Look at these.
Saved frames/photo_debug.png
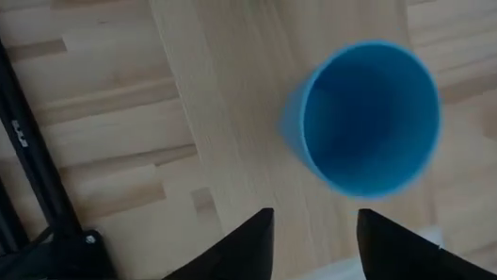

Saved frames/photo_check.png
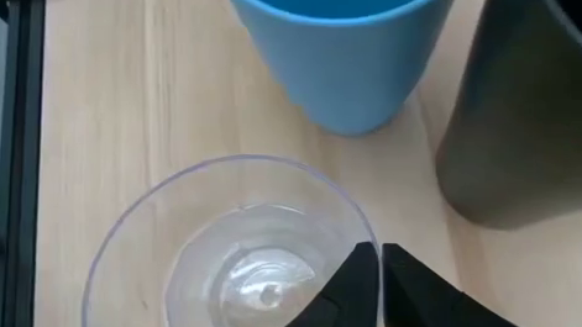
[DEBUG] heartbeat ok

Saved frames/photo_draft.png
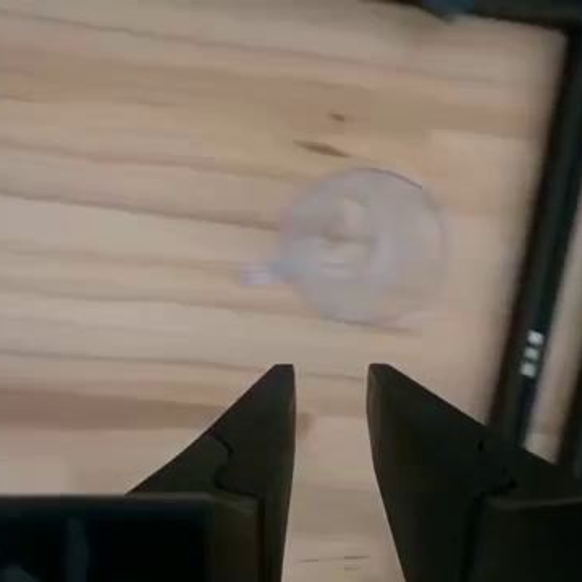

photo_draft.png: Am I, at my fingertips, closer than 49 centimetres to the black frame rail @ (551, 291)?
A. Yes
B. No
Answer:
A.
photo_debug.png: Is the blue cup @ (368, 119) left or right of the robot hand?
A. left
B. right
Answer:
B.
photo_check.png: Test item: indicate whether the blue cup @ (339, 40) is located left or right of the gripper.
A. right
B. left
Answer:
B.
